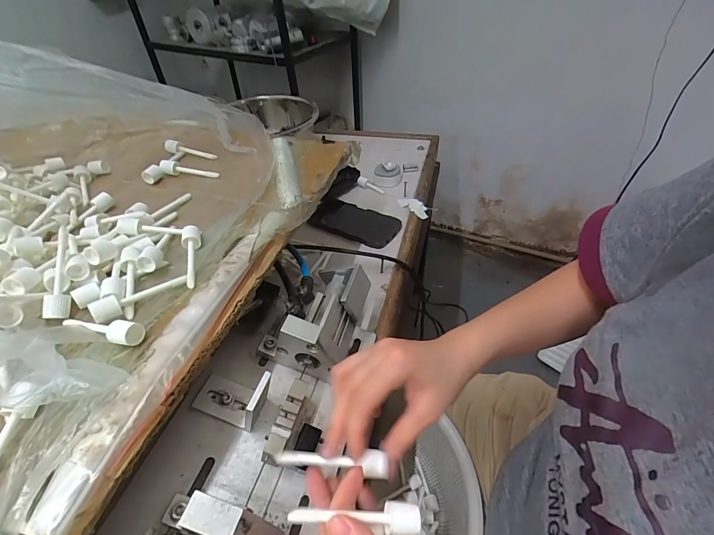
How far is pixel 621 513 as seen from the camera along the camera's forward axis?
182mm

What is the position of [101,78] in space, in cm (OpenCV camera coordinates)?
(-30.1, -22.2, 40.8)

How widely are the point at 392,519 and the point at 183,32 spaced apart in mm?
1717

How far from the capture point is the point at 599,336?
0.838 feet

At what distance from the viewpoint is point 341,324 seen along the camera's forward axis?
0.380m

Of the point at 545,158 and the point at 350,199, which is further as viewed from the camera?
the point at 545,158

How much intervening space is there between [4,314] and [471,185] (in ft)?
5.073

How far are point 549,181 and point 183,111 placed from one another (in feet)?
4.100

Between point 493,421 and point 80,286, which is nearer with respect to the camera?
point 80,286

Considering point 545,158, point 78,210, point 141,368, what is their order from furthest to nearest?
point 545,158
point 78,210
point 141,368

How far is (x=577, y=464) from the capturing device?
0.766ft

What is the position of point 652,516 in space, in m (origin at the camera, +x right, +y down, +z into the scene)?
(0.148, 0.125, 0.174)

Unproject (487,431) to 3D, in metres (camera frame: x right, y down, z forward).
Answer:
(0.183, 0.229, 0.484)

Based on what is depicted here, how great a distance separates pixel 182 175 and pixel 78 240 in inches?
6.32

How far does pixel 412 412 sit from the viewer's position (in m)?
0.268

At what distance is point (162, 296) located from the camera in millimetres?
325

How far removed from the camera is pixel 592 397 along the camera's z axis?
0.771ft

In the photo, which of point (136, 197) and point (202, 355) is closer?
point (202, 355)

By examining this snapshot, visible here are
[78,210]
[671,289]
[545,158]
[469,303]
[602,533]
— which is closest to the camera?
[602,533]

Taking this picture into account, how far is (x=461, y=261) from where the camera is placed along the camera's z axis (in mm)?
1628

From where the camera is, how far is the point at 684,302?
0.209 meters

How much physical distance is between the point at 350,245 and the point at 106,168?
0.380m
